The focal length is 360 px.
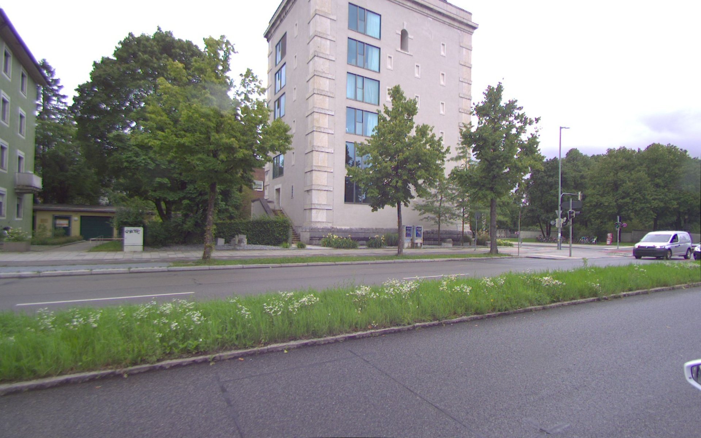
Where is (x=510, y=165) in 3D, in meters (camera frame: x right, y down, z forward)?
(9.73, -3.37, 22.23)

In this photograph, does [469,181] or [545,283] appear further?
[469,181]

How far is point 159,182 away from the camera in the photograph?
61.9 feet

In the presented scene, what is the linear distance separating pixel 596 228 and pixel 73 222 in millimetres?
70217

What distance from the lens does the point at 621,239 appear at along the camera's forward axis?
52.1m

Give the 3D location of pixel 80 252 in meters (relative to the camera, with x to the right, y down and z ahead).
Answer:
(-11.98, 1.30, 15.82)

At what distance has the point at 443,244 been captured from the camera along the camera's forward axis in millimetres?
29222

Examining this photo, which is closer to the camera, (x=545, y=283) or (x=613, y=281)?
(x=545, y=283)

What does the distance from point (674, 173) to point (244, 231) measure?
61.0 m

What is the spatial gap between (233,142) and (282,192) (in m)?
21.5

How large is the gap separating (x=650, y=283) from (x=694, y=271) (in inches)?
127

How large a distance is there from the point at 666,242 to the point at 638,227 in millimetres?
43604

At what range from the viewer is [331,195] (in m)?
29.3

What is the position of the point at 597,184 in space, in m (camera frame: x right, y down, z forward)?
(37.41, -5.54, 55.09)

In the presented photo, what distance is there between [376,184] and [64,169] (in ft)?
113

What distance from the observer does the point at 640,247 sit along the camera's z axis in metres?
23.5

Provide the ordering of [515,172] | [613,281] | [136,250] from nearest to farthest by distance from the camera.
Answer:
[613,281]
[136,250]
[515,172]

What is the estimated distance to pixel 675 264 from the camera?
11.1 m

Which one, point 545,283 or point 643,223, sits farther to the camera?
point 643,223

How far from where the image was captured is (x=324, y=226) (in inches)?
1132

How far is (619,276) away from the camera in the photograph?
339 inches

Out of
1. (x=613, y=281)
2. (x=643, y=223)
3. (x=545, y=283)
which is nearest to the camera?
(x=545, y=283)

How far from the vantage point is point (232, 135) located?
1271 centimetres
